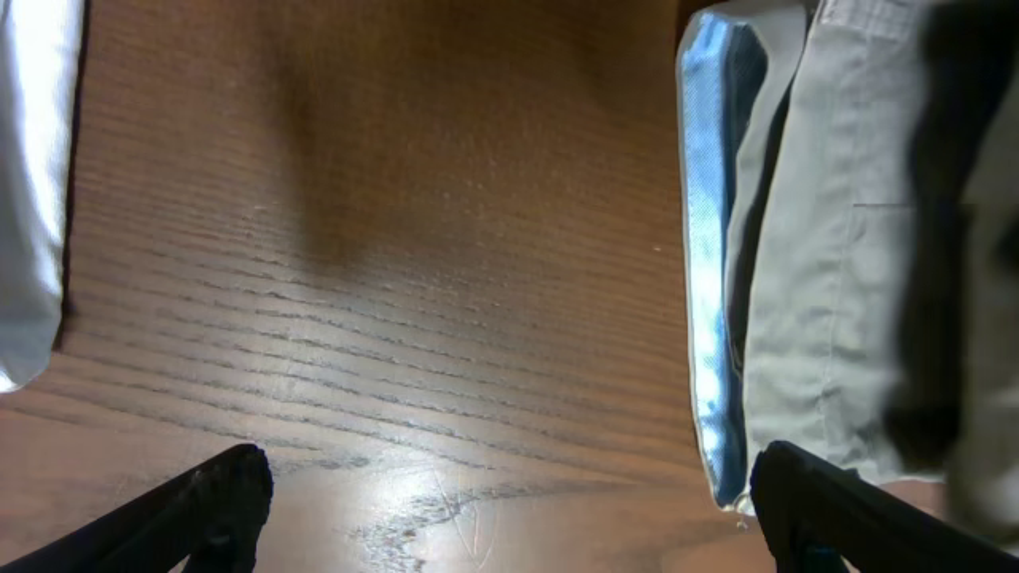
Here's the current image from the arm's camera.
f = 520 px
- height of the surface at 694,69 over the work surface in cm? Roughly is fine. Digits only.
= 0
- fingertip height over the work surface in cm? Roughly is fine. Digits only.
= 9
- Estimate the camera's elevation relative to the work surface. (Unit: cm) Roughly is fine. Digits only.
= 18
